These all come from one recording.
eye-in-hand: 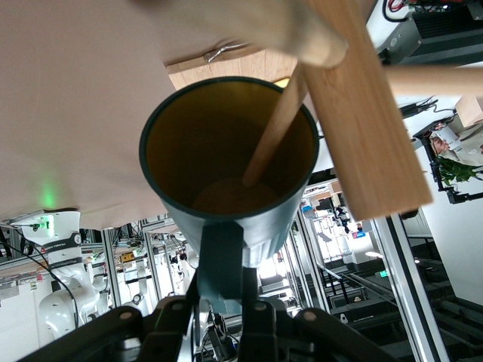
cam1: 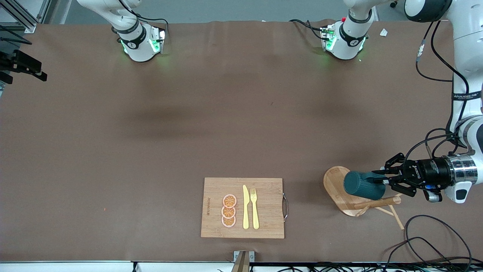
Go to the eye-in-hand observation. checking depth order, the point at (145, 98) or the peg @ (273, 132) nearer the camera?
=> The peg @ (273, 132)
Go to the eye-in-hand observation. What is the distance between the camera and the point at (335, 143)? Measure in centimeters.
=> 11.4 centimetres
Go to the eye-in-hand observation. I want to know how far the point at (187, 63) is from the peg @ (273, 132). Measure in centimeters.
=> 34.8 centimetres
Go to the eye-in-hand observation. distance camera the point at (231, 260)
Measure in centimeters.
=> 11.5 centimetres
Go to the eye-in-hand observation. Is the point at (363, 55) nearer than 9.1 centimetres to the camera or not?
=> Nope
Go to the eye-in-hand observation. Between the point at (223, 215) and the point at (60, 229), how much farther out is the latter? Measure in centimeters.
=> 96.8 centimetres
